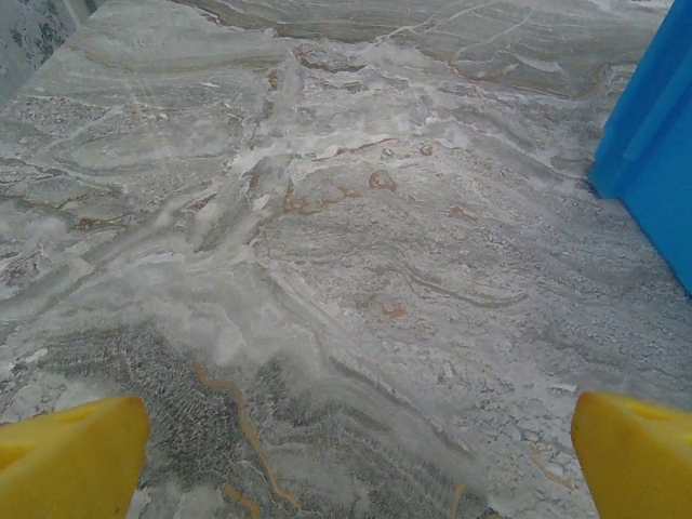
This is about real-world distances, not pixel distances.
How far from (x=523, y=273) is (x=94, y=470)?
16.3 centimetres

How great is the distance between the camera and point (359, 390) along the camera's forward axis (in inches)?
5.97

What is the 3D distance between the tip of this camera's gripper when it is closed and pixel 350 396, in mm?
59

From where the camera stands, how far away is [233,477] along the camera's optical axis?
135mm

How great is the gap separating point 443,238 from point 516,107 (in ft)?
0.377

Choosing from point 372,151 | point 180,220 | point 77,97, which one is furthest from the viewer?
point 77,97

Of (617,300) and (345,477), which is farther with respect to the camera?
(617,300)

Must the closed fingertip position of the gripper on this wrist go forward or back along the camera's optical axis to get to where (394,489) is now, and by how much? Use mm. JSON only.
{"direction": "forward", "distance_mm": 40}

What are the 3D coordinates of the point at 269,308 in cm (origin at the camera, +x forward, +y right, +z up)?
(17.2, -3.3, -2.0)

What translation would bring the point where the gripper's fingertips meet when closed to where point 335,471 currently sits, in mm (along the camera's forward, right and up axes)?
(43, -6, -33)

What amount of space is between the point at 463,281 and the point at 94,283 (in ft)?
0.515

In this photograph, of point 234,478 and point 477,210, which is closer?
point 234,478

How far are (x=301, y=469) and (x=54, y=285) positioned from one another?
5.18 inches

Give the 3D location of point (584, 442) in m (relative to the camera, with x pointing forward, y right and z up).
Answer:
(0.089, 0.049, -0.039)

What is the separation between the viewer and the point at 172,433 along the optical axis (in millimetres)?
143

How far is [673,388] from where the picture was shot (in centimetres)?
15.0

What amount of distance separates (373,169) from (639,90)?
0.118 metres

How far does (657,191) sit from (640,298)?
47 mm

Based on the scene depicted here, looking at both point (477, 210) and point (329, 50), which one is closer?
point (477, 210)

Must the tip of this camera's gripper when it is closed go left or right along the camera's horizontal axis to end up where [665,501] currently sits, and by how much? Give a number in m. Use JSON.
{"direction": "right", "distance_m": 0.048}

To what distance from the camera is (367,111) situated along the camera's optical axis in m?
0.250

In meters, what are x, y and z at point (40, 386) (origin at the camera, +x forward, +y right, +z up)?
(0.154, -0.114, -0.046)

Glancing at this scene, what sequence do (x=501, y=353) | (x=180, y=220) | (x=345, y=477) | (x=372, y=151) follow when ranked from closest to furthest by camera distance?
(x=345, y=477), (x=501, y=353), (x=180, y=220), (x=372, y=151)

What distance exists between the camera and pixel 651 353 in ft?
0.519

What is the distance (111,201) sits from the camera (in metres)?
0.209

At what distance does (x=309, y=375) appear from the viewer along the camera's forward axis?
0.509 feet

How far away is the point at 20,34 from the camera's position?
1.086ft
